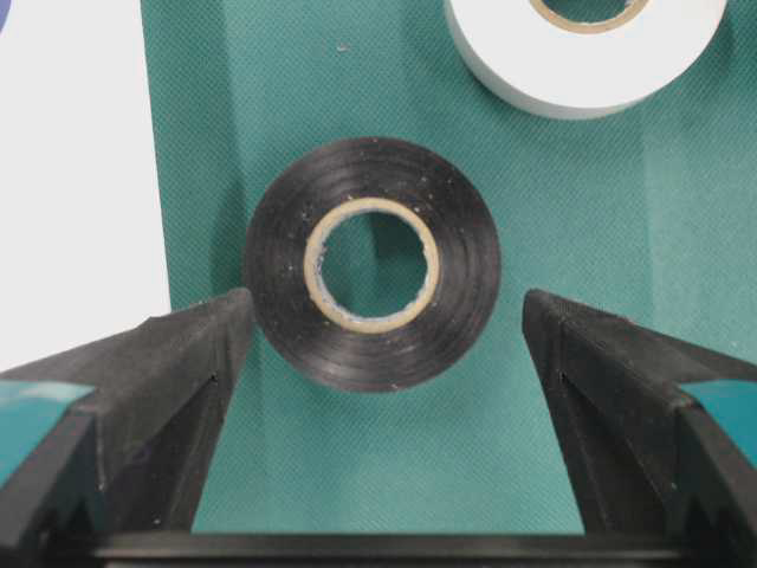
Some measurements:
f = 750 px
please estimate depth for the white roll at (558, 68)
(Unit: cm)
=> Depth: 20.1 centimeters.
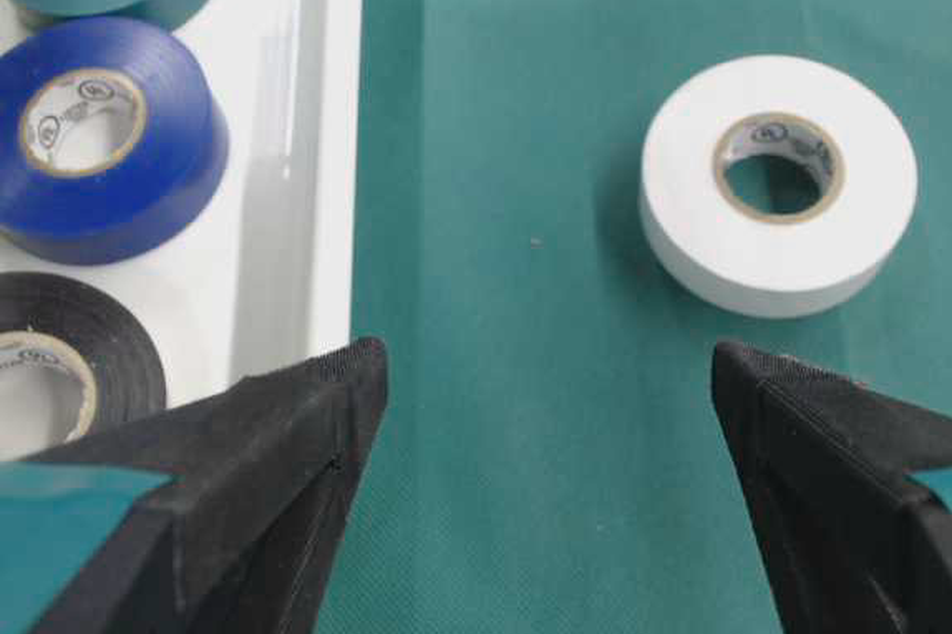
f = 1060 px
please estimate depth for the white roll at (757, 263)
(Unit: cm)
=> Depth: 28.3 centimeters.
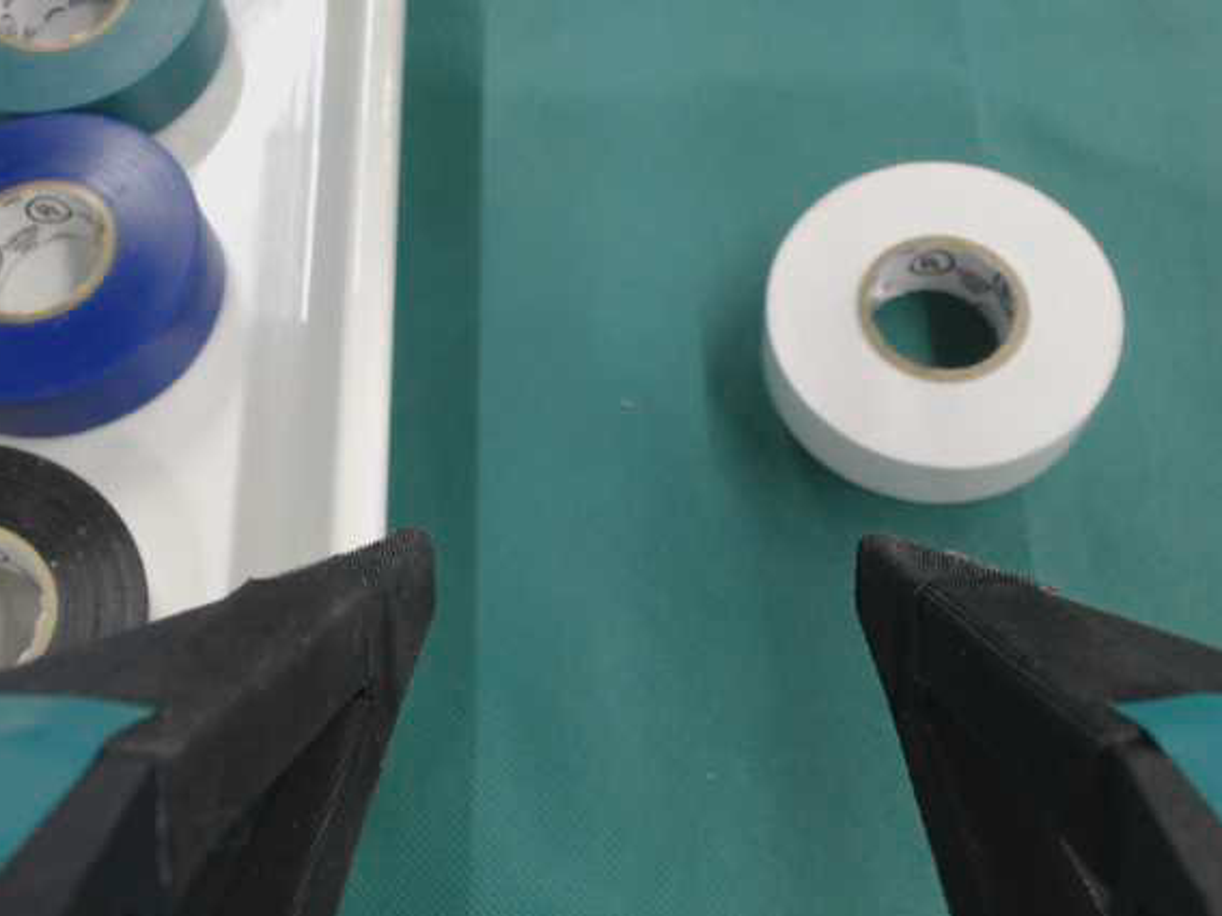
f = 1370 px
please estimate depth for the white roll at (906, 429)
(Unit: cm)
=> Depth: 28.3 centimeters.
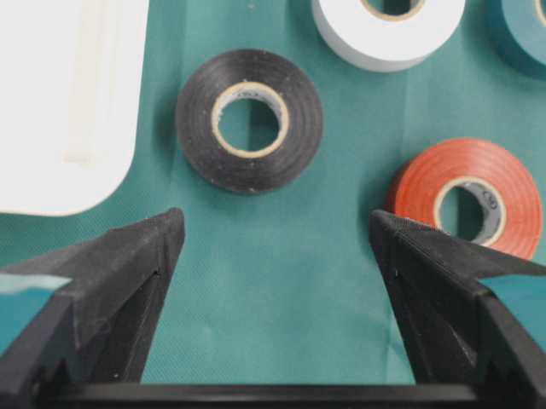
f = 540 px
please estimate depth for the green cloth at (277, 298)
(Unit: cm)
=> Depth: 26.9 centimeters.
